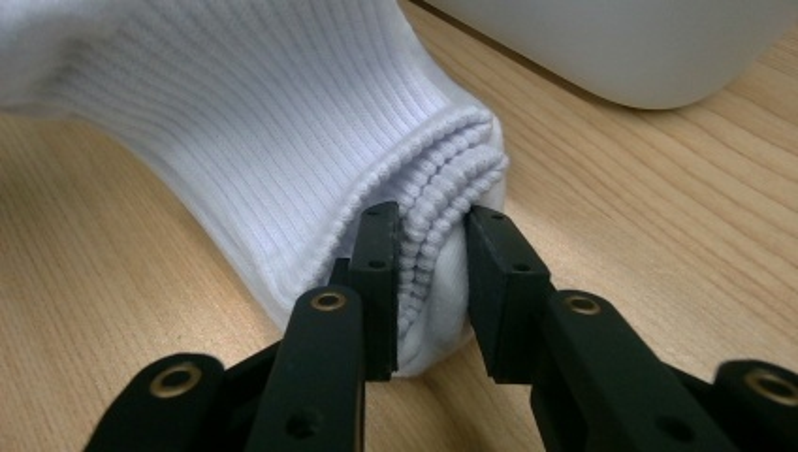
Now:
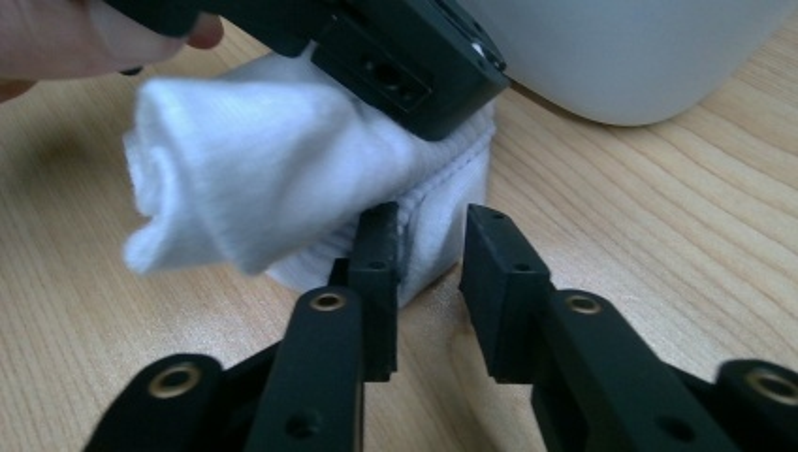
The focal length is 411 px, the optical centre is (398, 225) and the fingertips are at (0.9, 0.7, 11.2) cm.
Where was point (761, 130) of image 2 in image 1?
[786, 112]
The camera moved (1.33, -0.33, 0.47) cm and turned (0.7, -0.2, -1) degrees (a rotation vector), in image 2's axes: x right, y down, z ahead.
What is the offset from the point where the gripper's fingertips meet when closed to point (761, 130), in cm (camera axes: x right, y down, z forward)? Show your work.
Match in image 1: (786, 112)
Lens distortion: small
With the camera's turn undone = (786, 112) rotated by (-0.7, 0.2, 1) degrees = (789, 124)
Disparity in x = 789 - 761 = 28 px
Pixels from centre = 789 - 398 = 391 px
Depth = (focal length × move right - pixels from centre × move ahead) / disparity = (411 × 1.33 - 391 × 0.47) / 28 = (546.63 - 183.77) / 28 = 362.86 / 28 = 13.0 cm
Right of the camera = (x - centre x) × depth / focal length = (761 - 398) × 13.0 / 411 = 11.5 cm
Down from the camera = (y - centre y) × depth / focal length = (130 - 225) × 13.0 / 411 = -3.0 cm
Offset = (right, down, depth) - fingertips = (11.5, -3.0, 13.0) - (0.9, 0.7, 11.2) = (10.6, -3.7, 1.8) cm
Between the fingers? no
